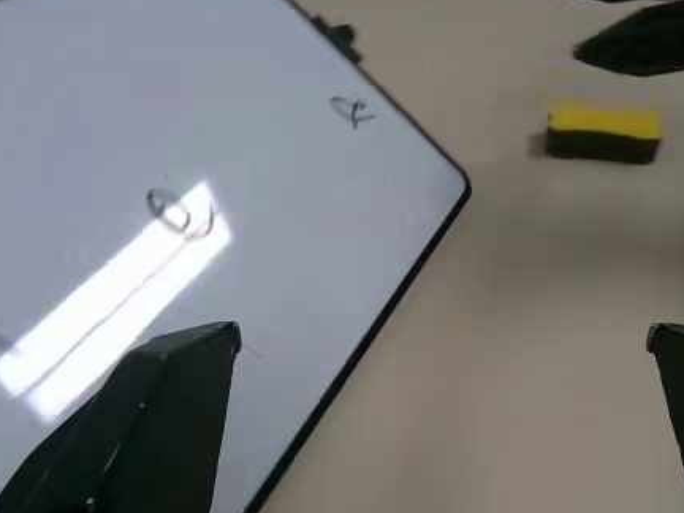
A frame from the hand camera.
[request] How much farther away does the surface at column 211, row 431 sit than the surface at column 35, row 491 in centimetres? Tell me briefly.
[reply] By about 3.0 cm.
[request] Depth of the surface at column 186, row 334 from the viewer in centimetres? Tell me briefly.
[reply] Around 9.4 cm.
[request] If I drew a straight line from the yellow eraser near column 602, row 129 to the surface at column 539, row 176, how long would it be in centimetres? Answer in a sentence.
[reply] They're about 4.9 cm apart.
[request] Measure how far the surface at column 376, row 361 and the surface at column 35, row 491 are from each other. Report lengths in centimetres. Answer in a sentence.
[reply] It's about 24.9 cm.
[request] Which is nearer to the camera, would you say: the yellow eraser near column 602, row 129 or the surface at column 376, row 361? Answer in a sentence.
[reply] The surface at column 376, row 361 is nearer the lens.
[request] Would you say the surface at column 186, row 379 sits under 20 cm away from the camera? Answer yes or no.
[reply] Yes
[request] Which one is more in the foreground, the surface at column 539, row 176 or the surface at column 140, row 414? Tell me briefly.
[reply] Looks like the surface at column 140, row 414.
